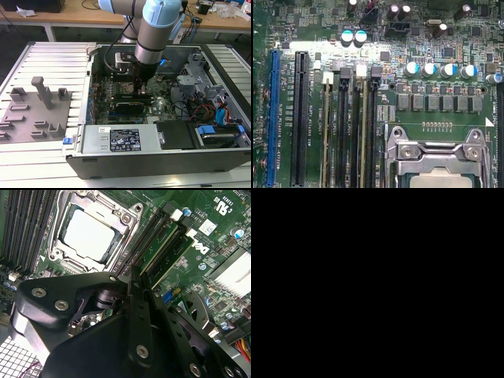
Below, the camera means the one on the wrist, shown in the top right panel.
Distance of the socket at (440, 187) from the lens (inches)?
The depth is 7.3 inches.
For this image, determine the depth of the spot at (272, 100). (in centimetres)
Its depth is about 16.8 centimetres.
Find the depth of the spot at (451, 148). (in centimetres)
19.1 centimetres, roughly.
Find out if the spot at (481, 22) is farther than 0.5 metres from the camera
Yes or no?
no
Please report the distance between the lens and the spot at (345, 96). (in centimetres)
Close to 18.1 centimetres.
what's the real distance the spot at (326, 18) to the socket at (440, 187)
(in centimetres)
Roughly 14.0 centimetres in a straight line.
